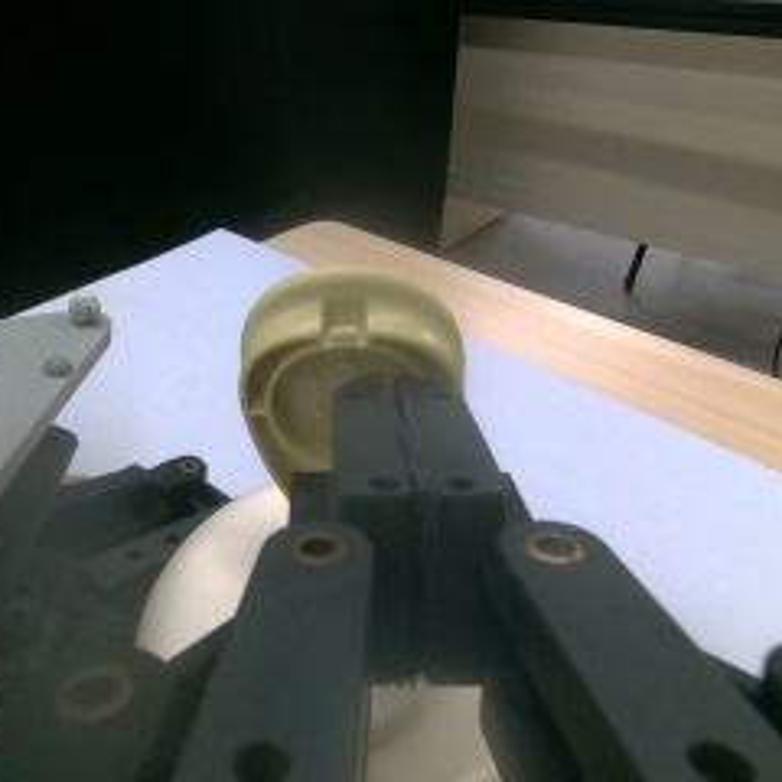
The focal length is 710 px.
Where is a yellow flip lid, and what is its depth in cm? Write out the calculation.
Location: (350, 369)
Edges: (245, 409), (438, 300)
Size in pixels = √((438 - 245)² + (409 - 300)²) = 222 px
Physical size ≈ 3.5 cm
Distance from the camera = focal length · physical size / size in pixels = 710 · 3.5 / 222 = 11.2 cm
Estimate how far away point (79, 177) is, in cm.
77.9
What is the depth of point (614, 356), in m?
0.41
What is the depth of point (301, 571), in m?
0.07
